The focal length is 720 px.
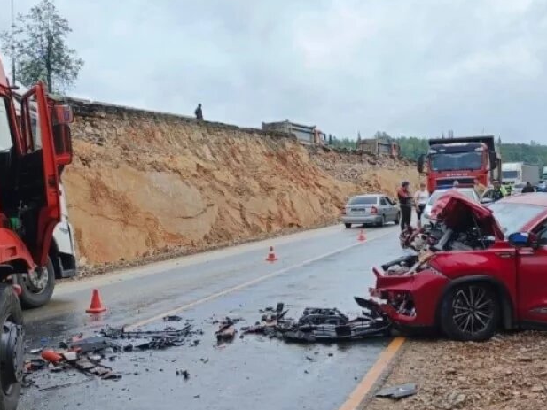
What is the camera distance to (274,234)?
104ft

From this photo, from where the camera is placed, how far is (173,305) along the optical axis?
37.2 ft

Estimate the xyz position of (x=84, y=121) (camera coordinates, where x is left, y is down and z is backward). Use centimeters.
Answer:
(664, -294, -2649)

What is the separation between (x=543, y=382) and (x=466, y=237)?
314 centimetres

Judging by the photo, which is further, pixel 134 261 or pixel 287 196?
pixel 287 196

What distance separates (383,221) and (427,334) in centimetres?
2446

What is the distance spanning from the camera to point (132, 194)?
993 inches

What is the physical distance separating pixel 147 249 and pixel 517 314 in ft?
58.2

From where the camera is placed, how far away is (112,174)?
24.9m

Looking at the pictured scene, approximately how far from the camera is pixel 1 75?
672 centimetres

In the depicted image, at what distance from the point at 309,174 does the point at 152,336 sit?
3381 centimetres

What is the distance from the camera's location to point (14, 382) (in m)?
6.09

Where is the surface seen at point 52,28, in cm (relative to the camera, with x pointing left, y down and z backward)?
(846, -681, -2913)

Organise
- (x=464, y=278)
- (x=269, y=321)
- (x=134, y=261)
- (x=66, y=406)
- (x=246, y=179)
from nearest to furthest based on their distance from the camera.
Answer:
(x=66, y=406) < (x=464, y=278) < (x=269, y=321) < (x=134, y=261) < (x=246, y=179)

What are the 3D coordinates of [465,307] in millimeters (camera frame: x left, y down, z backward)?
(-2088, 1115, -7600)

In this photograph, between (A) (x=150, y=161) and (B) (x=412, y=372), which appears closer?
(B) (x=412, y=372)

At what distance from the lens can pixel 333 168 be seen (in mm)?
48365

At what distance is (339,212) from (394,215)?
8.56 m

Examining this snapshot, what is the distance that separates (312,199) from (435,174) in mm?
14554

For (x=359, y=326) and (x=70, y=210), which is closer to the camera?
(x=359, y=326)

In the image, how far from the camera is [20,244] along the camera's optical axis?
21.1ft

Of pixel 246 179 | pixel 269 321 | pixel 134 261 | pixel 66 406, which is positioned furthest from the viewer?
pixel 246 179

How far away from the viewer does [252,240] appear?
93.7 feet
